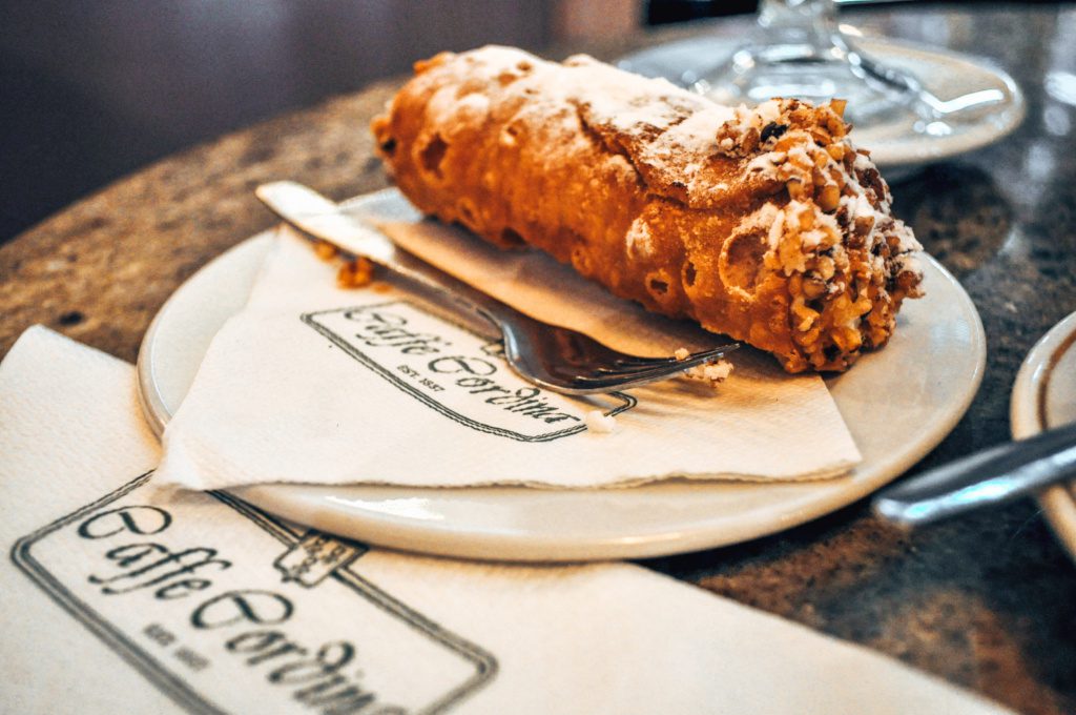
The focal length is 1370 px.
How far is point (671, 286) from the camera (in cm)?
32.6
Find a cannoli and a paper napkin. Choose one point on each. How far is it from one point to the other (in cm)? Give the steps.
Cannoli: at (665, 197), depth ≈ 32.4 cm
Paper napkin: at (464, 395), depth ≈ 31.2 cm
Difference across the image ≈ 6.6 cm
Depth difference = 32.4 - 31.2 = 1.2 cm
Straight-line distance = √(difference across the image² + depth difference²) = √(6.6² + 1.2²) = 6.7 cm
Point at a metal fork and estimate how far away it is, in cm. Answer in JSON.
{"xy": [518, 331], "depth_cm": 34.2}
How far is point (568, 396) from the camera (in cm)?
31.5
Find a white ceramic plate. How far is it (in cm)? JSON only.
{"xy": [597, 521], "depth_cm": 26.6}
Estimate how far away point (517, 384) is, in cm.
32.0
